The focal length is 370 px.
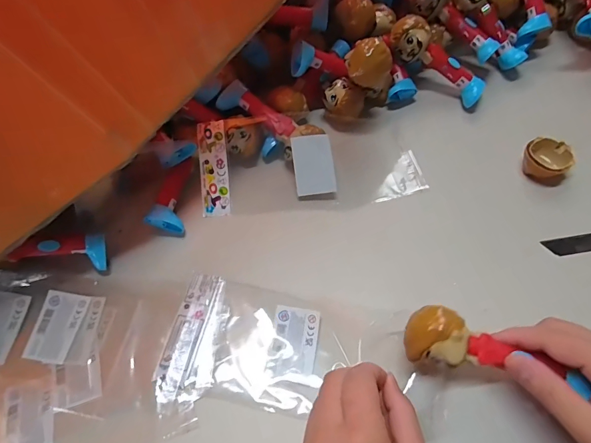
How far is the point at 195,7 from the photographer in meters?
0.266

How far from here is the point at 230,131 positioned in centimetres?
38.6

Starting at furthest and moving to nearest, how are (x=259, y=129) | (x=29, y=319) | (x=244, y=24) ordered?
(x=259, y=129) > (x=29, y=319) > (x=244, y=24)

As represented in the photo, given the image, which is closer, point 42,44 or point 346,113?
point 42,44

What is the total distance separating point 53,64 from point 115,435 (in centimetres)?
26.8

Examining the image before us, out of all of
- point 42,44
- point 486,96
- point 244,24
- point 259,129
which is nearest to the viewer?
point 42,44

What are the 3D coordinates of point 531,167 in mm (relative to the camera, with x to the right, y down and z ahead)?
(238, -54, 377)

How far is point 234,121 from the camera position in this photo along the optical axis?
387mm

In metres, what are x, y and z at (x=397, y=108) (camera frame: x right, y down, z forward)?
(0.124, -0.137, 0.452)

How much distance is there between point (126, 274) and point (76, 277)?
47 mm

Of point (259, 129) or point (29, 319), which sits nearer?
point (29, 319)

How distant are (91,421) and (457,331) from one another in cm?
29.0

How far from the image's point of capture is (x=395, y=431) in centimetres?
24.3

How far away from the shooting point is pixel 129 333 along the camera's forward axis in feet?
1.081

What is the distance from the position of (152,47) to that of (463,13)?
1.214 ft

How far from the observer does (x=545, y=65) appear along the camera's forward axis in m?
0.465

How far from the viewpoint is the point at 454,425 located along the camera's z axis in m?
0.278

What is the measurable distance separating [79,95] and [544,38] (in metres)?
0.548

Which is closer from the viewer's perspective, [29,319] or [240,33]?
[240,33]

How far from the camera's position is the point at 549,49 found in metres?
0.484

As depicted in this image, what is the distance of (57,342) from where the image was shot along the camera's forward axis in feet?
1.070

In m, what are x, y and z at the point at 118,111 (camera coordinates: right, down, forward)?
(-0.127, -0.080, 0.269)

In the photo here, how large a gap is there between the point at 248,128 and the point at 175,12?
147 millimetres
